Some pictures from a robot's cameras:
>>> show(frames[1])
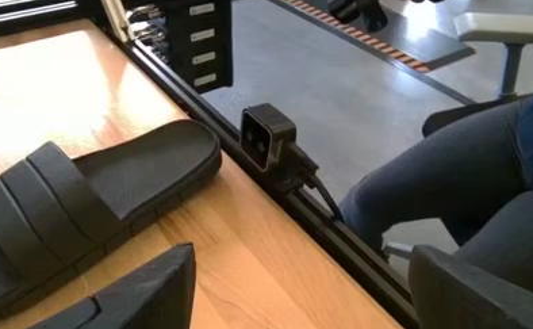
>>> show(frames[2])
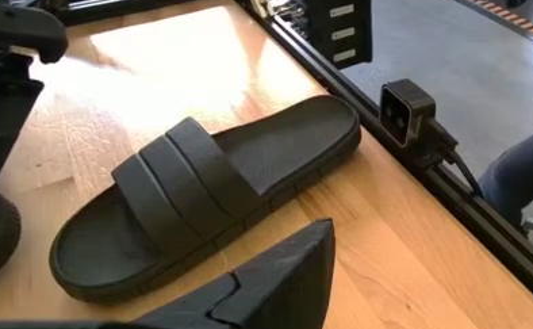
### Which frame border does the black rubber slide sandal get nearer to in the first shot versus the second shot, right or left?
left

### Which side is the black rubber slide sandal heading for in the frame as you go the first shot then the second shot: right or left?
right

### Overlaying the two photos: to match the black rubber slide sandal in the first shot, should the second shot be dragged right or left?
left

